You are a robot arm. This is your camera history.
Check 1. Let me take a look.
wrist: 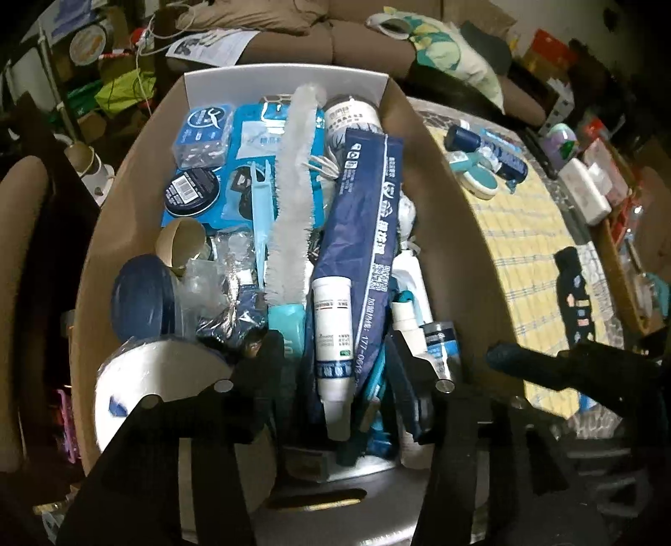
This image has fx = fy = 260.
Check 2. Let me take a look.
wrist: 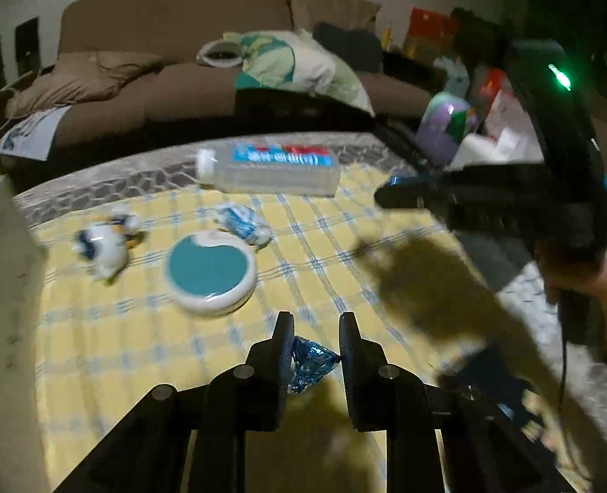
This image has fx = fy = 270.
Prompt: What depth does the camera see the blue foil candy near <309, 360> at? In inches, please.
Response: 4.6 inches

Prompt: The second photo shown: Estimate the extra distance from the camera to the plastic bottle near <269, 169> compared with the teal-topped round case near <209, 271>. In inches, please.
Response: 3.3 inches

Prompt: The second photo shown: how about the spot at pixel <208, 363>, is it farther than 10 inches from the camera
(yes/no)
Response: no

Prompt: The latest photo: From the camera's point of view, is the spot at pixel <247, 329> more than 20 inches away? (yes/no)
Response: no

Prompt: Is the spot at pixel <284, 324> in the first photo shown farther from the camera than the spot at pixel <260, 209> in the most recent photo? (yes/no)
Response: no

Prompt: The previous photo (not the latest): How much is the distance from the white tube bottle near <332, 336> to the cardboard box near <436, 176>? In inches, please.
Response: 6.0 inches

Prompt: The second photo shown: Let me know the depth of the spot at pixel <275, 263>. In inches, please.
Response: 9.2 inches

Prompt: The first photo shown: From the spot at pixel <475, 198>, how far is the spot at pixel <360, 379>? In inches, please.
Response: 12.7 inches

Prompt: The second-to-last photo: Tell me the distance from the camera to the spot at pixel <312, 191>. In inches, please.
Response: 8.2 inches

